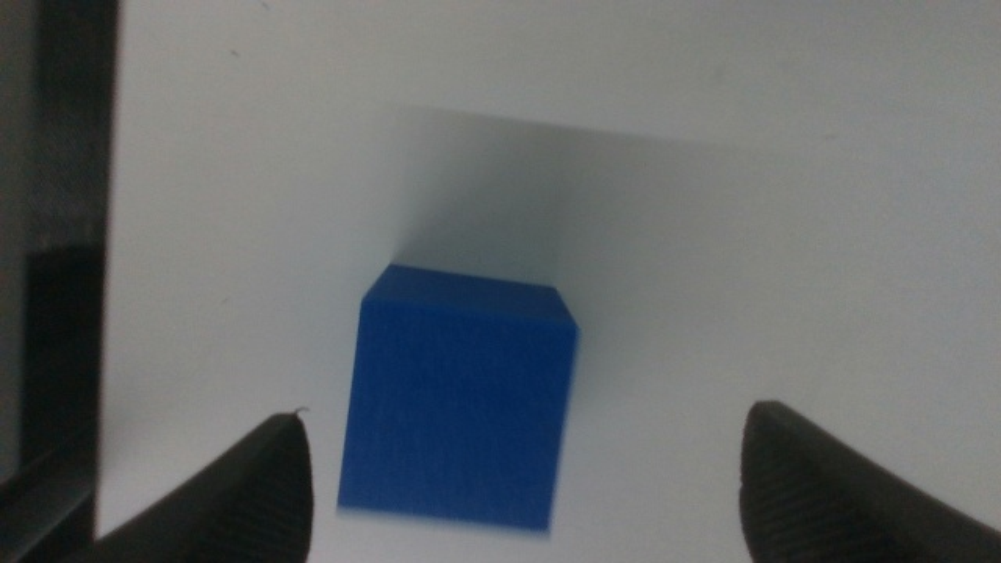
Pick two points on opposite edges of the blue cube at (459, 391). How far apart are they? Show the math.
Real span ≈ 5.2 cm
Endpoints: (353, 378), (569, 405)
Apparent span = √((569 - 353)² + (405 - 378)²) = 218 px
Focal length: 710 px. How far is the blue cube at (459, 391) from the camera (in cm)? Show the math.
Distance = focal length · real span / apparent span = 710 · 5.2 / 218 = 16.9 cm
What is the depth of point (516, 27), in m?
0.197
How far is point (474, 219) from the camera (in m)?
0.204
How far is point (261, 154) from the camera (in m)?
0.198
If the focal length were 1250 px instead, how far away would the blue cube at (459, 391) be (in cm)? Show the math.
Distance = focal length · real span / apparent span = 1250 · 5.2 / 218 = 29.8 cm
